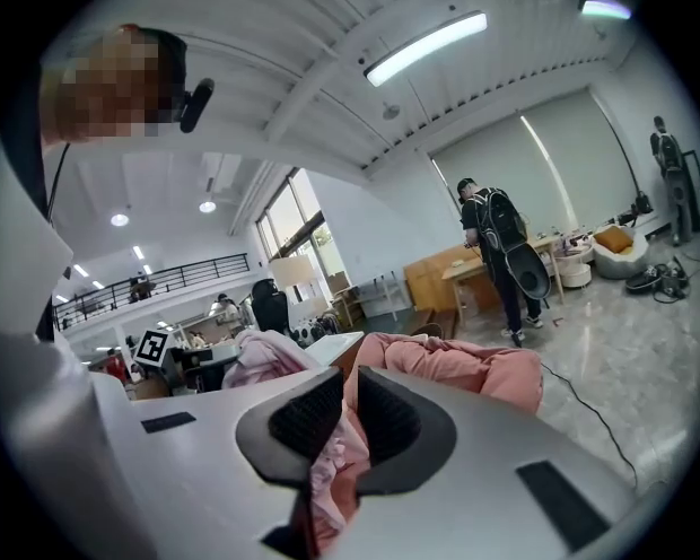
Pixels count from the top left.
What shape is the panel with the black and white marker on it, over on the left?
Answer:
The marker panel is square.
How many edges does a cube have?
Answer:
Twelve edges
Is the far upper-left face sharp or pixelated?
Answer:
Pixelated
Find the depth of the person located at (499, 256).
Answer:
about 3.4 feet
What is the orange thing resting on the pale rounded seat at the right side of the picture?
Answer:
It is an orange cushion.
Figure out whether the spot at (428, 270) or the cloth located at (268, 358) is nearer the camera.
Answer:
the cloth located at (268, 358)
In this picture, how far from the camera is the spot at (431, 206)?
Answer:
about 8.1 feet
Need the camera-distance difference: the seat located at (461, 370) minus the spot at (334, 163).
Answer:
about -6.2 feet
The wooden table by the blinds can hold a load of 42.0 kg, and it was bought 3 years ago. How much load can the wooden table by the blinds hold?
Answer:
42.0 kg
